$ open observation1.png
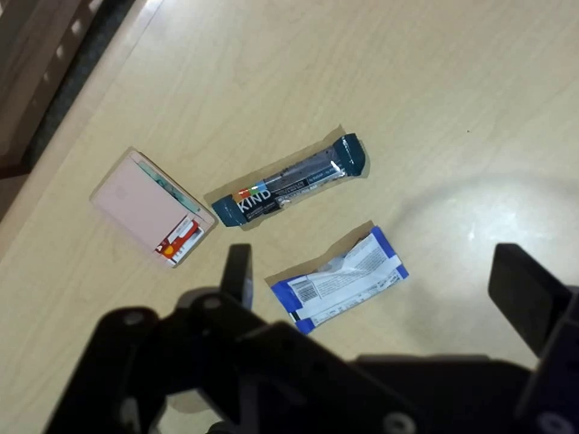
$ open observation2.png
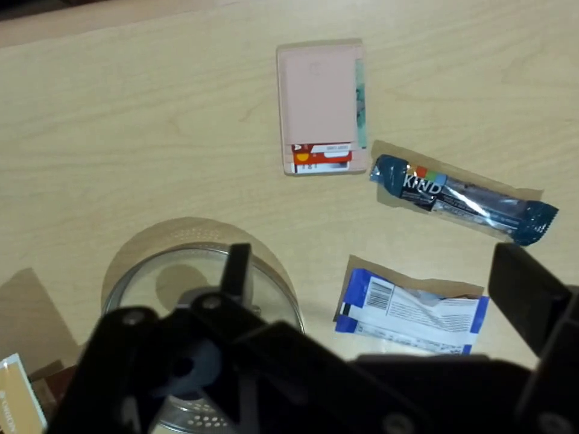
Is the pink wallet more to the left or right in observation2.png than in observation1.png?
right
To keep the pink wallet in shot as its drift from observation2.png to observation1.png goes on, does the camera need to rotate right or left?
left
